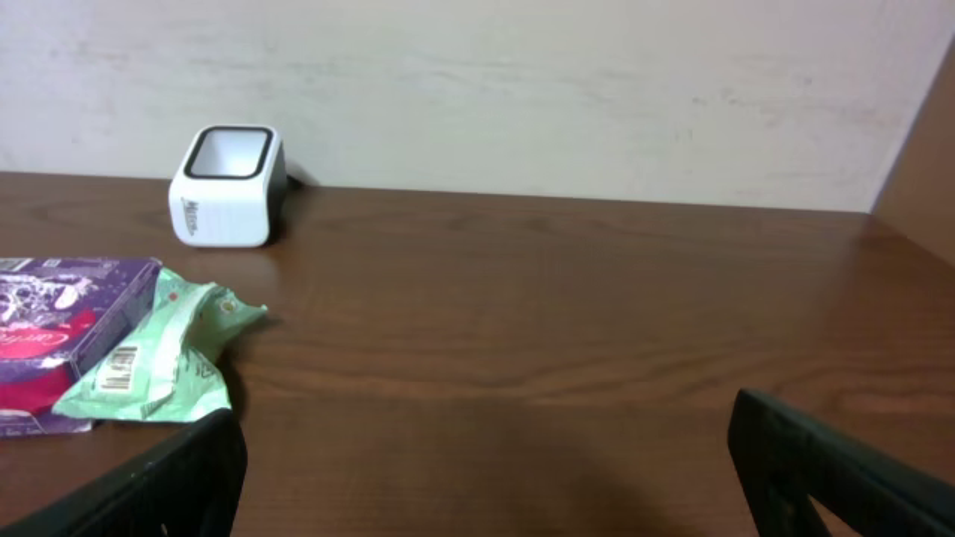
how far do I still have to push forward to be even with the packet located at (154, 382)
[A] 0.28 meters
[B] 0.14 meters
[B] 0.14 meters
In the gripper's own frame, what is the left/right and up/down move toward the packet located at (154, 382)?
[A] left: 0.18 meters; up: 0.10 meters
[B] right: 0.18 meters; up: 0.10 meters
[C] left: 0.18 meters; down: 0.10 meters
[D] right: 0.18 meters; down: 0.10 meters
[C] left: 0.18 meters; down: 0.10 meters
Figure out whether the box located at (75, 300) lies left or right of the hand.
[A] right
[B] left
[B] left
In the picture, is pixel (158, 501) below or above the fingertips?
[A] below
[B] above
[A] below
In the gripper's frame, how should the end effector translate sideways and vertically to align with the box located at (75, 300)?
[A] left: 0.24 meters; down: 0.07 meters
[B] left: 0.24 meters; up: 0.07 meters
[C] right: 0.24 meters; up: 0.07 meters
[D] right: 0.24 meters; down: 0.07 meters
[A] left: 0.24 meters; down: 0.07 meters
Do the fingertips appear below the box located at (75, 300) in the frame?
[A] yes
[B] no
[A] yes
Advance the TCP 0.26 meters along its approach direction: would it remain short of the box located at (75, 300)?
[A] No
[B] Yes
[A] No
